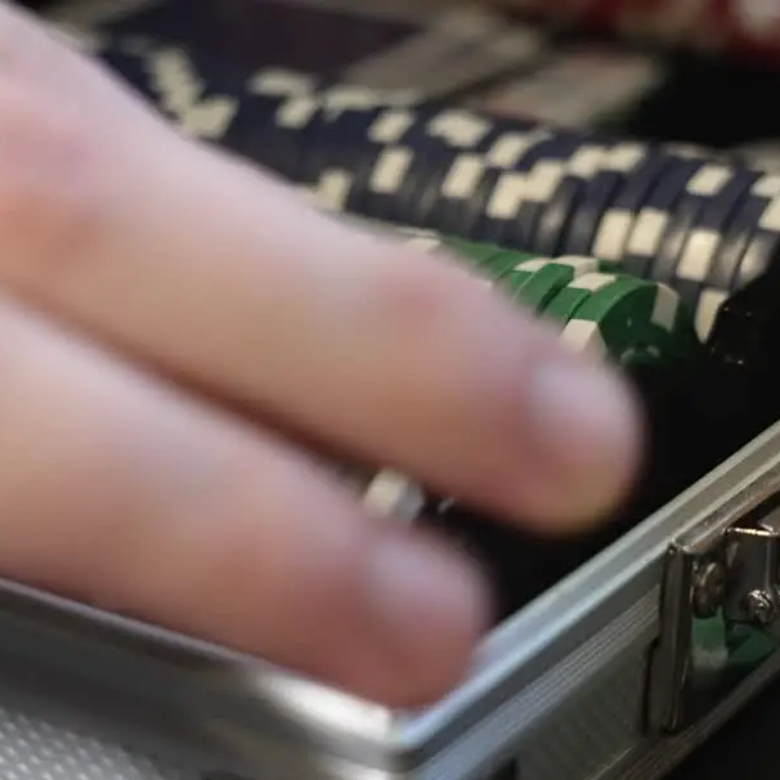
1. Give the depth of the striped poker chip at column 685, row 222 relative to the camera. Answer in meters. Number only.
0.518
